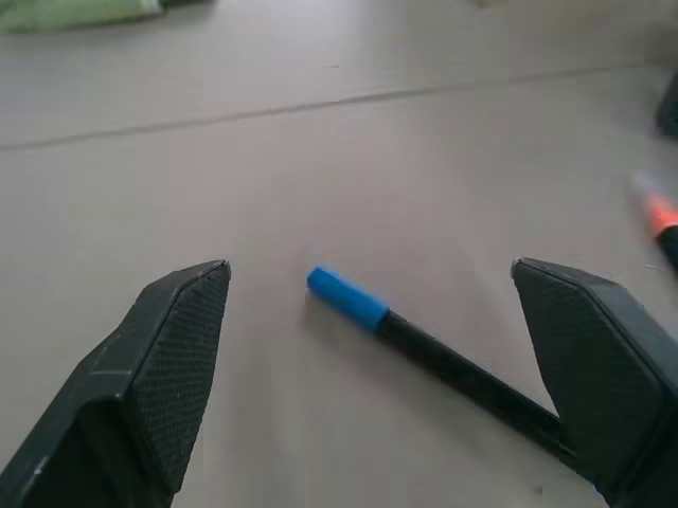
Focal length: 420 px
| proximity winner the blue cap at (348,297) vs point (501,477) | Point (501,477). |
| range to point (625,296) | 70 mm. |
| point (380,393)-to-point (262,123) depth gap | 101 mm. |
| farther object (point (219,121) | point (549,453)) | Point (219,121). |
| spatial distance point (171,449) to the blue cap at (348,297) | 102 mm. |
| depth to point (171,449) | 65 mm. |
| distance from point (380,393) to point (625,296) | 93 mm. |
